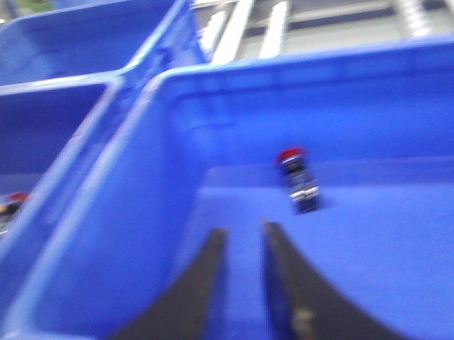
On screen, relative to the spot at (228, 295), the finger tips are higher.
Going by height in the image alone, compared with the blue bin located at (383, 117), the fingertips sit lower.
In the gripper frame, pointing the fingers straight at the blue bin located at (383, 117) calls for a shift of 16.3 centimetres right and 4.1 centimetres down.
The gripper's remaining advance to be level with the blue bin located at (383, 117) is 31.6 centimetres.
